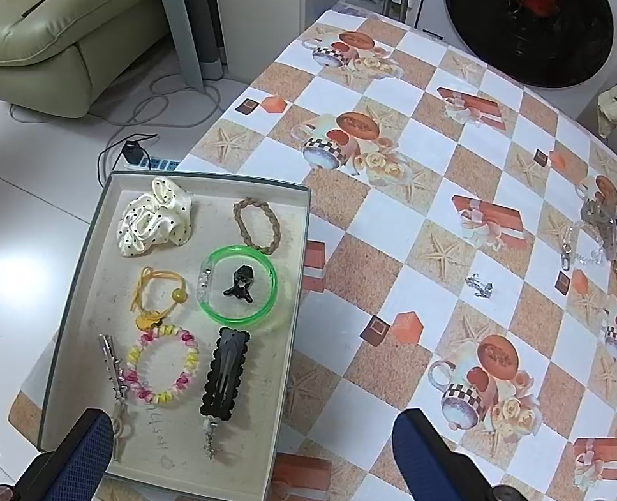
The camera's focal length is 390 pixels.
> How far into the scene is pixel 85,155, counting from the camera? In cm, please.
110.5 centimetres
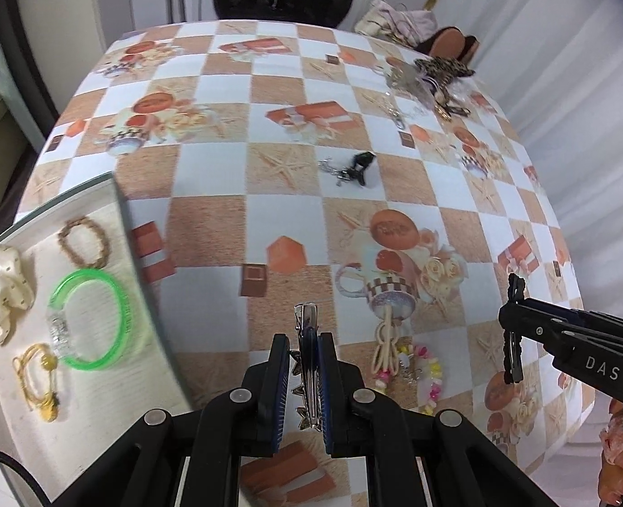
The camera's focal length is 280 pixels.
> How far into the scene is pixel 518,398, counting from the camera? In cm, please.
21.8 centimetres
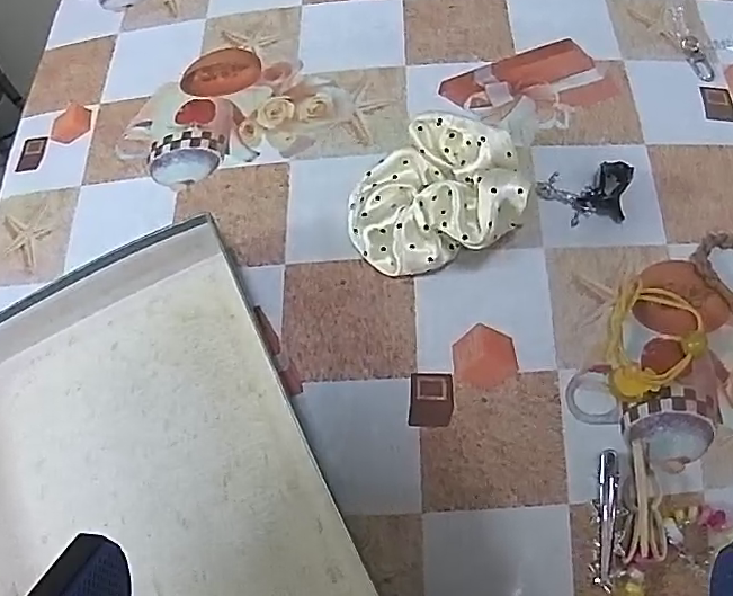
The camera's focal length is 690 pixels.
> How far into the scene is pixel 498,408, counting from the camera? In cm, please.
31.8 centimetres
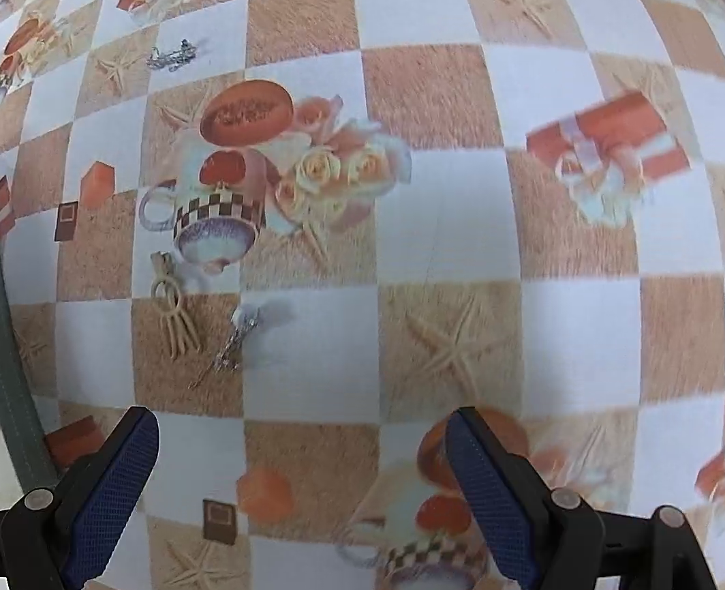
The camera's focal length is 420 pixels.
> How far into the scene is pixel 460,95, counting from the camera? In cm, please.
19.4 centimetres
